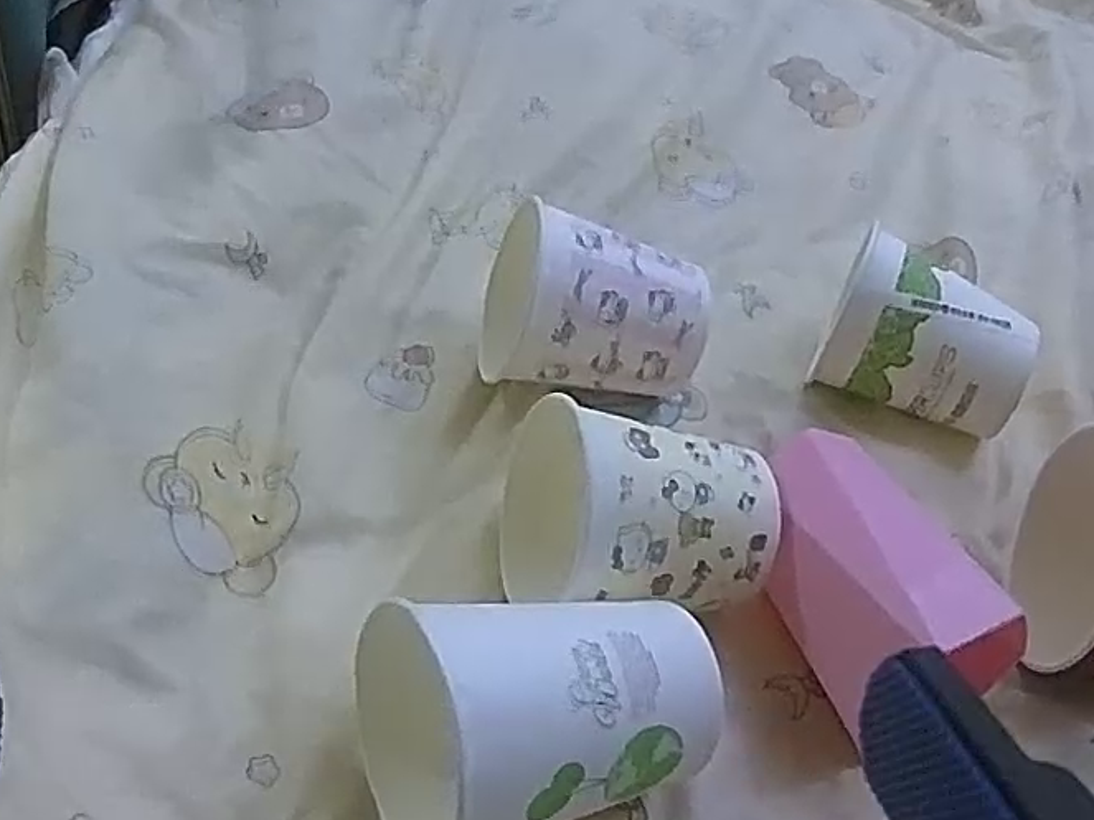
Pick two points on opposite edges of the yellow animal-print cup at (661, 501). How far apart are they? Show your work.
Real span: about 8.7 cm
Endpoints: (501, 495), (780, 506)
Span in pixels = sqrt((780 - 501)^2 + (506 - 495)^2) = 279 px
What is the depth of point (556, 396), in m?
0.300
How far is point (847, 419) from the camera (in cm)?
37.8
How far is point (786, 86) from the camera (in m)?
0.569
